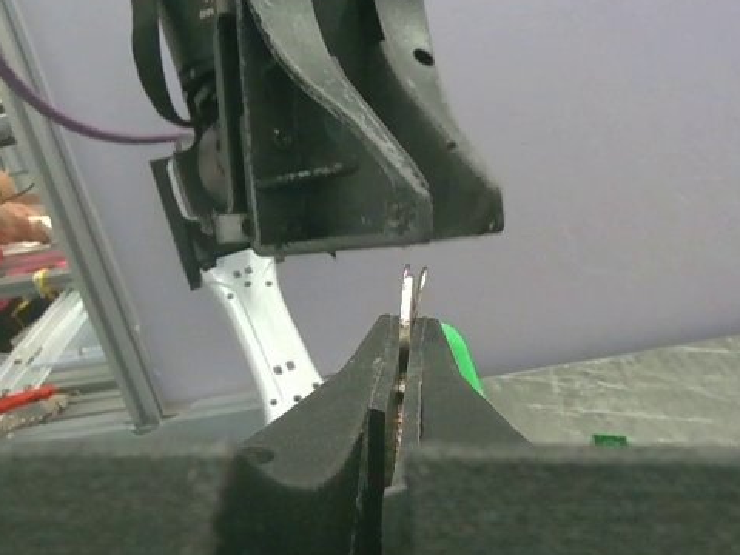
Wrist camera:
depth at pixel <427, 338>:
0.13m
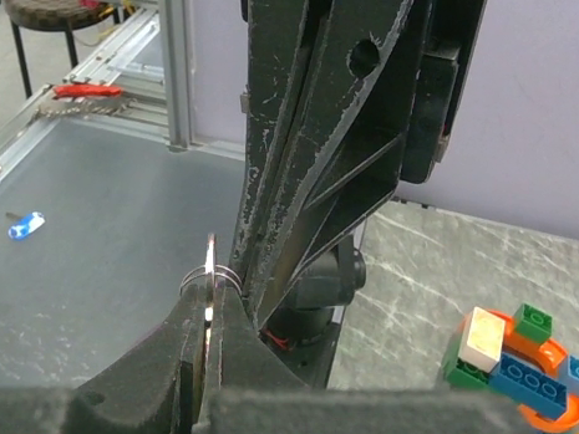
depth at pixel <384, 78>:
0.17m
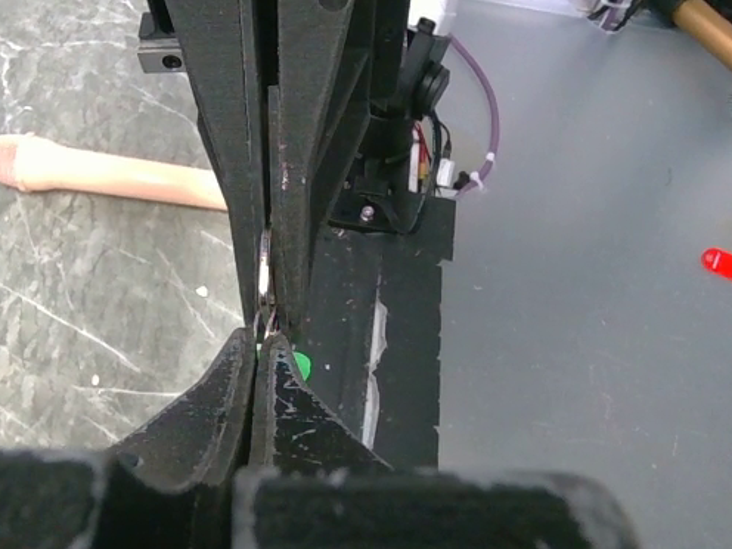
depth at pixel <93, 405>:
0.44m
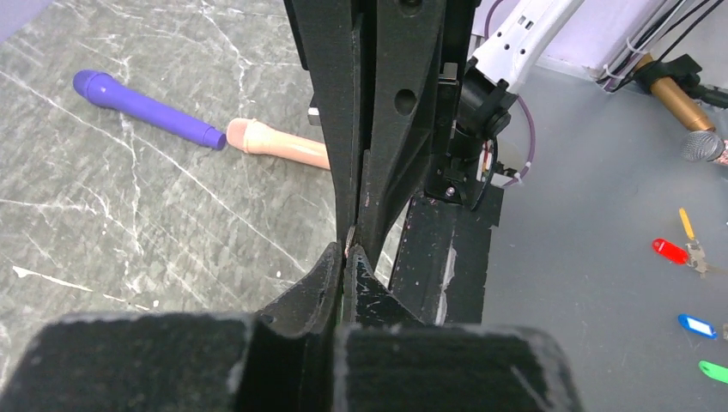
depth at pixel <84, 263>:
0.44m
